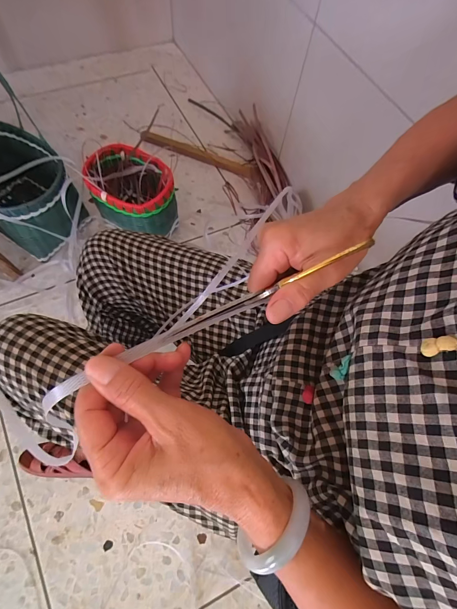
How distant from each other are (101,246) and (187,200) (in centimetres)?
67.6

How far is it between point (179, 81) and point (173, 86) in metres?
0.041

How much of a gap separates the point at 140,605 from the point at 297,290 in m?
0.762

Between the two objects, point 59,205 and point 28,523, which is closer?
point 28,523

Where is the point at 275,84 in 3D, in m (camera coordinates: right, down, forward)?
(0.182, -0.839, 1.318)

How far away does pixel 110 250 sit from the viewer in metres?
0.456

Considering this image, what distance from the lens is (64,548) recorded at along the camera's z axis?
1.765 ft

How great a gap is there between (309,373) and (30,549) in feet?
2.449

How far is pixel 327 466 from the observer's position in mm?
218

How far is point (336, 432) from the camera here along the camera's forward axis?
217mm

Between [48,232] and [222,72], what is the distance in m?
0.953

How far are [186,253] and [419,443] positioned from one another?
0.382 meters

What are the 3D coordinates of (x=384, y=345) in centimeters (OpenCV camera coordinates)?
(10.4, 3.2, 19.2)

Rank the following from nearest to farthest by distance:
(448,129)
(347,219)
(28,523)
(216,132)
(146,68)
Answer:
(347,219), (448,129), (28,523), (216,132), (146,68)

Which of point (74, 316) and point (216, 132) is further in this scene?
point (216, 132)

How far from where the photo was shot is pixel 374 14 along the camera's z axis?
3.063 feet

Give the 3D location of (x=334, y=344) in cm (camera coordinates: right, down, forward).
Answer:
(9.0, 3.9, 24.3)

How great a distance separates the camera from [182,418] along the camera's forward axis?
142 millimetres

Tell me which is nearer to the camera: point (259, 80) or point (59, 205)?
point (59, 205)

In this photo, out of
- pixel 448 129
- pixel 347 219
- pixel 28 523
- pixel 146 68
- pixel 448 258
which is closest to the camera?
pixel 448 258

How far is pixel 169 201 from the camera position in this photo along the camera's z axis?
0.861 meters

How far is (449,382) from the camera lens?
0.522 feet

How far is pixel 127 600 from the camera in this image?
0.502 m
